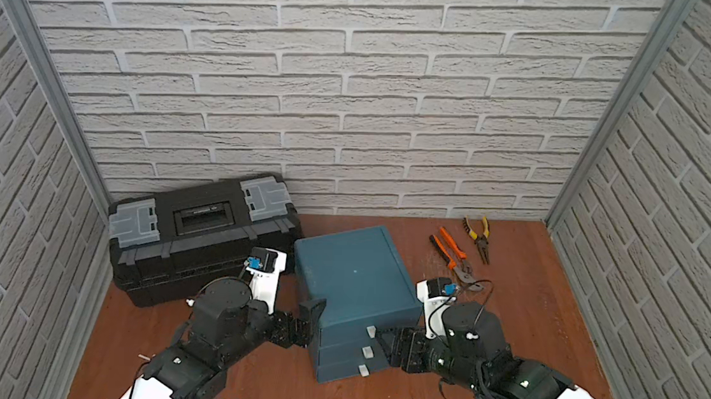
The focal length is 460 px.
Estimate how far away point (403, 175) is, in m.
1.167
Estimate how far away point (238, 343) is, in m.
0.626
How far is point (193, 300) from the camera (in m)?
0.567
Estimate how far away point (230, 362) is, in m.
0.619
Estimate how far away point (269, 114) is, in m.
1.035
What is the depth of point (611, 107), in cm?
99.1
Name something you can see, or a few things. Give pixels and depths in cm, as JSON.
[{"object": "teal bottom drawer", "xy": [360, 366], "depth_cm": 92.3}, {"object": "black plastic toolbox", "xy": [175, 247], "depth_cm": 94.2}, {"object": "orange handled pliers", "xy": [465, 273], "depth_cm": 111.7}, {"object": "yellow handled pliers", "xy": [481, 239], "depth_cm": 118.8}]
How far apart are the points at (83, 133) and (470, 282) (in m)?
0.965
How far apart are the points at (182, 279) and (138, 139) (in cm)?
36.7
